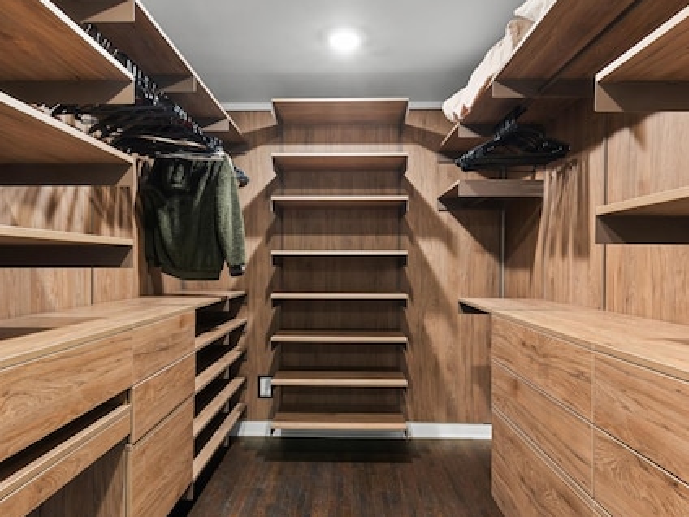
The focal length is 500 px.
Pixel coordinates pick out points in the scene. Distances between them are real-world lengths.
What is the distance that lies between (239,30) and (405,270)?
1.78 metres

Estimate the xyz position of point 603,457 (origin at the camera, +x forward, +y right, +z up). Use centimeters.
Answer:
(118, 61, -47)

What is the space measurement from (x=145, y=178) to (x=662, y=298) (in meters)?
2.44

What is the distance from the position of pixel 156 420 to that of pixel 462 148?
242 cm

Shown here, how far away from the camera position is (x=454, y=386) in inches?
132

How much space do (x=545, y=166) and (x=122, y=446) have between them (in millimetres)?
2326

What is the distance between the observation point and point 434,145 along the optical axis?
342 centimetres

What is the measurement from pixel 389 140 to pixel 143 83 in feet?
6.00

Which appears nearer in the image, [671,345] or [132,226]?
[671,345]

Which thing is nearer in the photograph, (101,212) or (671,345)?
(671,345)

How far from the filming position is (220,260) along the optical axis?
247 cm

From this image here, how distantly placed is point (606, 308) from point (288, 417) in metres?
1.91

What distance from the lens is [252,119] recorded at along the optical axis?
3465 millimetres

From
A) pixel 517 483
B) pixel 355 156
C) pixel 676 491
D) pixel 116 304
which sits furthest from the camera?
pixel 355 156

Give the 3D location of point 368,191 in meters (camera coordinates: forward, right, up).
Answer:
(3.41, 0.16, 0.46)

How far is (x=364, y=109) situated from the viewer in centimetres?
310

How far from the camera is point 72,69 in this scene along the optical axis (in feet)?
4.64

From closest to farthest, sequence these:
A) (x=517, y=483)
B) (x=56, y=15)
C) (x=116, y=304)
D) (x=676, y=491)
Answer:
(x=676, y=491), (x=56, y=15), (x=517, y=483), (x=116, y=304)

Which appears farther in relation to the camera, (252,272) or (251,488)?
(252,272)

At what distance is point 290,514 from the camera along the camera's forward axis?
2299 millimetres

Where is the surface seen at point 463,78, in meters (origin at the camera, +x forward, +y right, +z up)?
(3.07, 0.73, 1.10)

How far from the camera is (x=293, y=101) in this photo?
2994 mm

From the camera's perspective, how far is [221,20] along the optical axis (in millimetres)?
2388
